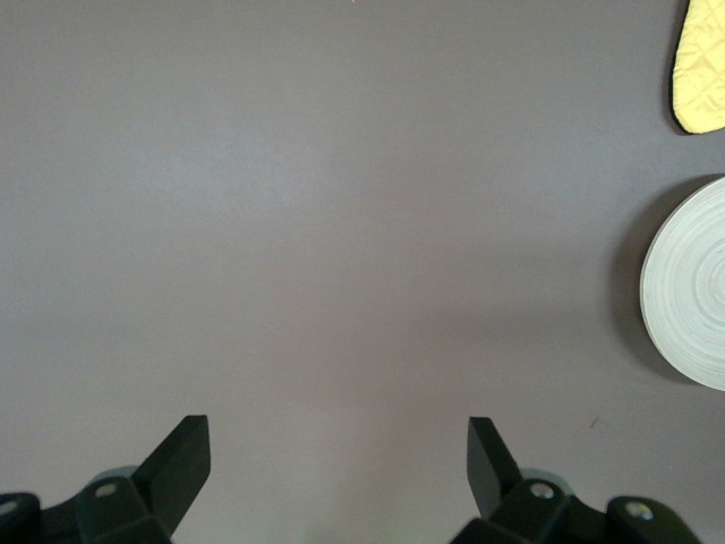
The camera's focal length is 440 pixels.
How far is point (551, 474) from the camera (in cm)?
66.3
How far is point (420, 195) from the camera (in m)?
0.602
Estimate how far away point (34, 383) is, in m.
0.660
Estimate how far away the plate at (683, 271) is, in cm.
59.3
